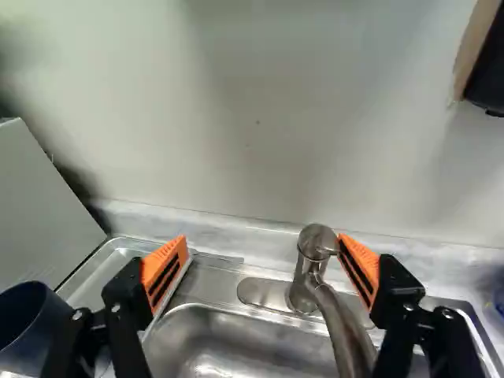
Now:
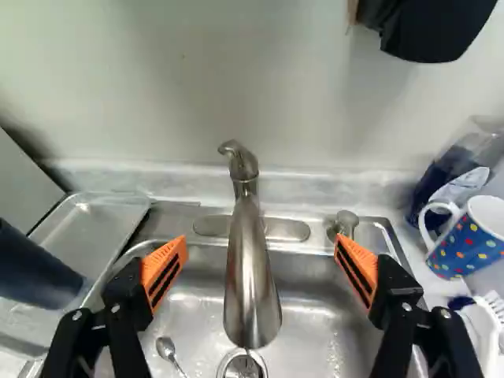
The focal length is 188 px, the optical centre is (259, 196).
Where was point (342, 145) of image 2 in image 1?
[421, 215]
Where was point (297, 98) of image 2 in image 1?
[376, 166]
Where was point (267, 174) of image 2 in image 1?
hidden
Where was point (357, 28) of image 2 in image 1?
[463, 104]
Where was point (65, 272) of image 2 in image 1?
hidden
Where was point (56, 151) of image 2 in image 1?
[106, 193]
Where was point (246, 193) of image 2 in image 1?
[315, 273]
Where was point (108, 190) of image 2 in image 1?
[149, 235]
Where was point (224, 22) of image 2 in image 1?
[310, 92]
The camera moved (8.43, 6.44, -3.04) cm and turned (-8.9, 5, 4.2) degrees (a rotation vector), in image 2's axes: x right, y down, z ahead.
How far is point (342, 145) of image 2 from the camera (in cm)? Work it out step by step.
Same point in image 1: (421, 215)
Lens distortion: small
Without the rotation = (421, 215) rotated by (8.9, -5, -4.2) degrees = (394, 175)
Parallax in x = 394 − 342 = 52 px
Pixels from centre = 394 − 259 = 135 px
Depth = (focal length × move right − pixels from centre × move ahead) ÷ parallax = (188 × 8.43 − 135 × (-3.04)) ÷ 52 = (1584.84 − (-410.4)) ÷ 52 = 1995.24 ÷ 52 = 38.4 cm
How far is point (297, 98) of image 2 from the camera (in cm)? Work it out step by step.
Same point in image 1: (376, 166)
Lens distortion: small
Without the rotation = (376, 166) rotated by (8.9, -5, -4.2) degrees = (355, 129)
Parallax in x = 355 − 297 = 58 px
Pixels from centre = 355 − 259 = 96 px
Depth = (focal length × move right − pixels from centre × move ahead) ÷ parallax = (188 × 8.43 − 96 × (-3.04)) ÷ 58 = (1584.84 − (-291.84)) ÷ 58 = 1876.68 ÷ 58 = 32.4 cm
